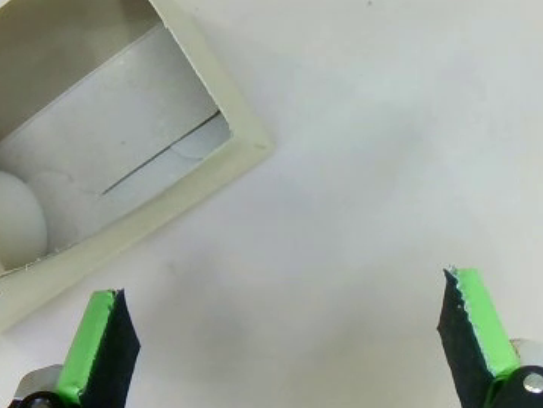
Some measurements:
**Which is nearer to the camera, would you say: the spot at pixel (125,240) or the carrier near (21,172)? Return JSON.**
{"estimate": "spot at pixel (125,240)"}

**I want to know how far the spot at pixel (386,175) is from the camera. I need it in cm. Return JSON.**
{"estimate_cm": 23.9}

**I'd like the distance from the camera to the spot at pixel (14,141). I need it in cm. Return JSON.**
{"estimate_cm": 26.8}

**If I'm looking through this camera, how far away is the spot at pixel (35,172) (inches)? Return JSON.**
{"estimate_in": 10.5}

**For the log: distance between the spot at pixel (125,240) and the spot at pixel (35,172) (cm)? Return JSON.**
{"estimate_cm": 7.7}

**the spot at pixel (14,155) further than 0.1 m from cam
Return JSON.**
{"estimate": true}

